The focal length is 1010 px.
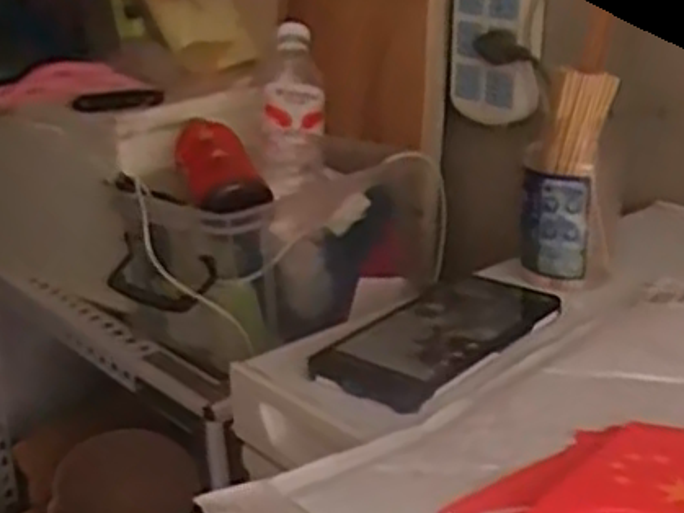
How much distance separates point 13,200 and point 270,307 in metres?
0.427

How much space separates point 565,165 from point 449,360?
17.6cm

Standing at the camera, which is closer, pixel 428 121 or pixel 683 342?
pixel 683 342

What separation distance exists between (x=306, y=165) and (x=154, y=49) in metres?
0.216

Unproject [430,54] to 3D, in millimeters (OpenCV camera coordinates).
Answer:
(88, -200, 1005)

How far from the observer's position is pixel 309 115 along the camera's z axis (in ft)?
2.996

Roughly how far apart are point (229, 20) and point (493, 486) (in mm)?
706

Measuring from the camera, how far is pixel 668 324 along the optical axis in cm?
62.0

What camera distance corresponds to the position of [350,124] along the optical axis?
1.063 metres

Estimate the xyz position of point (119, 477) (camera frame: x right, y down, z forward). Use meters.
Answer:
(-0.273, 0.272, 1.242)

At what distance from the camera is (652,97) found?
0.851 meters

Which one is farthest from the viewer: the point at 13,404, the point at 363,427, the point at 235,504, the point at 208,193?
the point at 13,404

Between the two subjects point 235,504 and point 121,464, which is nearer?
point 235,504

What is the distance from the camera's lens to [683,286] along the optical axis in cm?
68.1

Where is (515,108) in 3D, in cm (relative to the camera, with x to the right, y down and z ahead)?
(16.5, -14.1, 96.9)

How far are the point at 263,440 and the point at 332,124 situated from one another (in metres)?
0.518

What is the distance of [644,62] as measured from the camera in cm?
84.7

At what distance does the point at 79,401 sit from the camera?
1.471m

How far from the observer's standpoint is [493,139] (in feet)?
3.425

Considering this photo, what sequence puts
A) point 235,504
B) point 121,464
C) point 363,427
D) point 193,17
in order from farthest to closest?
point 121,464 > point 193,17 > point 363,427 > point 235,504

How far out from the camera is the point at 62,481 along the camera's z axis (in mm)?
1235

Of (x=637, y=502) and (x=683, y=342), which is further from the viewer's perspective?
(x=683, y=342)

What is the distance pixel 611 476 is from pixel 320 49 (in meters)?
0.684
